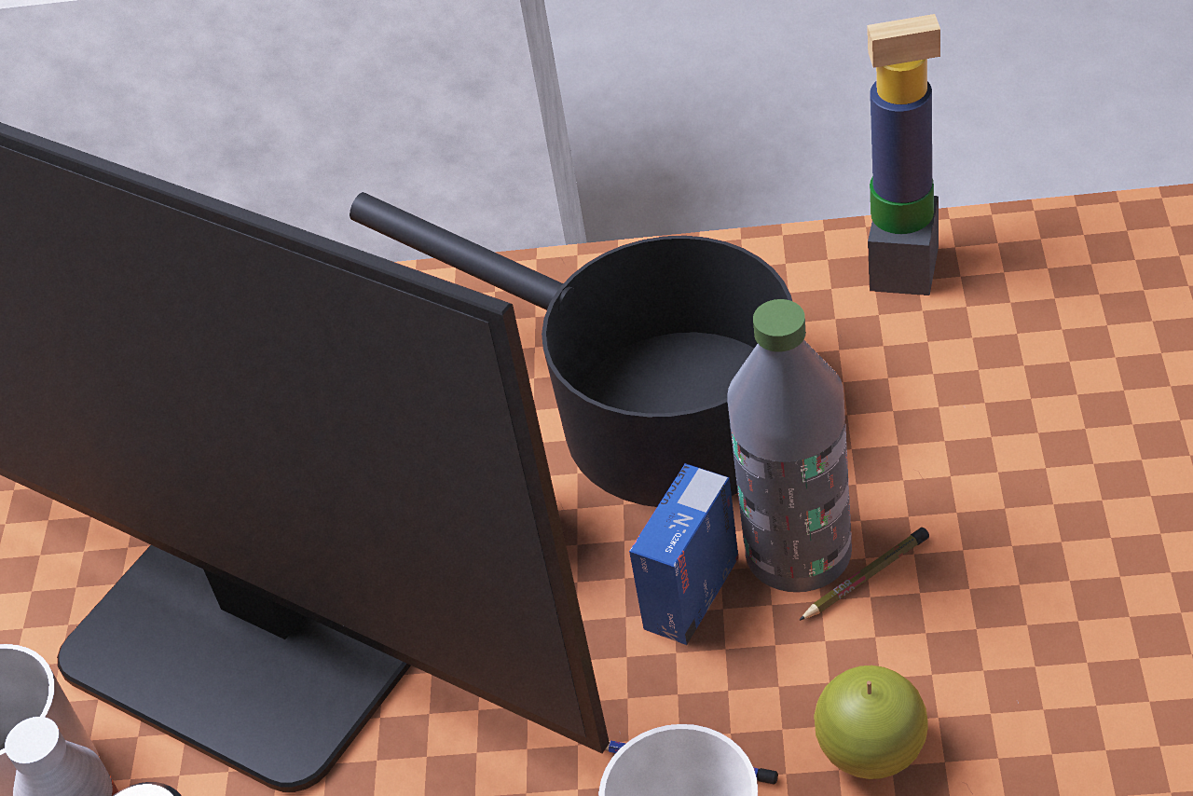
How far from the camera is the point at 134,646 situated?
51.49 inches

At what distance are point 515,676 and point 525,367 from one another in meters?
0.274

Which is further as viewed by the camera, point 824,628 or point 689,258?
point 689,258

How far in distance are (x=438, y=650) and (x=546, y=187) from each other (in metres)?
1.347

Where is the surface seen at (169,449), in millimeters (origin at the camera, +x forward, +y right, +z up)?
(1162, -250, -30)

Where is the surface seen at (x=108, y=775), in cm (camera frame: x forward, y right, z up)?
(113.7, -27.9, -21.6)

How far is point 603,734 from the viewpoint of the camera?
1.124 meters

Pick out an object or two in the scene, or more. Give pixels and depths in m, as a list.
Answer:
- pot [628,345]: 1.446 m
- bottle [790,456]: 1.184 m

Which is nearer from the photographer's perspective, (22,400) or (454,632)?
(454,632)

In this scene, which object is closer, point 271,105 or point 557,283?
point 557,283

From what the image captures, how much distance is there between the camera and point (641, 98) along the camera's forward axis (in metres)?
3.112

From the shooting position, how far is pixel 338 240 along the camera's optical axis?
8.200 feet

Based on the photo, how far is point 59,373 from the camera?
1171mm

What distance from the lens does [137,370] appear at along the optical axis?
111.1cm

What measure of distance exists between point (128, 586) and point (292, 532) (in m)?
0.244

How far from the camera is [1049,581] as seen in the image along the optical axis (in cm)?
126.3

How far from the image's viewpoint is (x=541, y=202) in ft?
8.055

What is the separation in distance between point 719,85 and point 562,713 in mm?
2108
